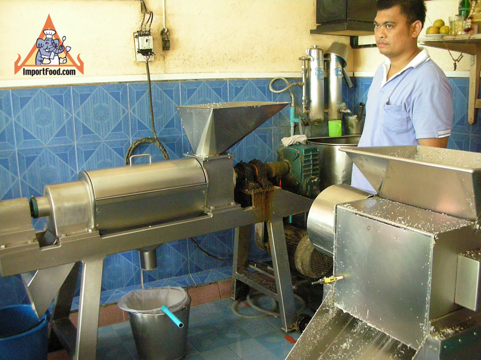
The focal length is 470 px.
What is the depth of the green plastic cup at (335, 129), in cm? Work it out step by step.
Opposite edges: (334, 120), (334, 137)
Physical size ≈ 14.2 cm
Size in the image = 137 - 120 = 17 px
Distance = focal length · physical size / size in the image = 470 · 14.2 / 17 = 392.6 cm
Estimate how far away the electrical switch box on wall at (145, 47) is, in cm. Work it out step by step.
Opposite edges: (137, 33), (139, 62)
Physical size ≈ 19.1 cm
Size in the image = √((139 - 137)² + (62 - 33)²) = 29 px
Distance = focal length · physical size / size in the image = 470 · 19.1 / 29 = 309.6 cm
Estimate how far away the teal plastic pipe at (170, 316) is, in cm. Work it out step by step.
Opposite edges: (161, 306), (183, 327)
Physical size ≈ 16.1 cm
Size in the image = √((183 - 161)² + (327 - 306)²) = 30 px
Distance = focal length · physical size / size in the image = 470 · 16.1 / 30 = 252.2 cm
